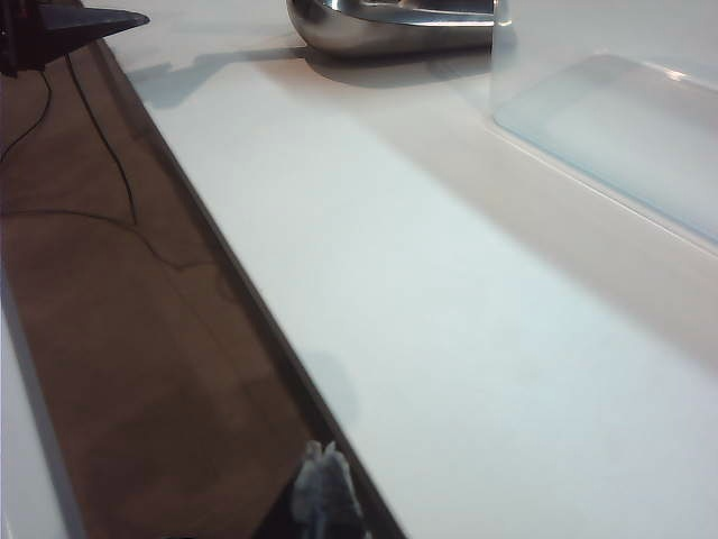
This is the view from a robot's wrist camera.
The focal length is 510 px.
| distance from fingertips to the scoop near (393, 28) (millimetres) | 313 |
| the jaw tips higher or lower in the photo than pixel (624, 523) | higher |
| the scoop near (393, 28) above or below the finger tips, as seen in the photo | above |
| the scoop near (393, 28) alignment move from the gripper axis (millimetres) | right by 21, up by 39 |
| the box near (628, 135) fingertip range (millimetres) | 271 |
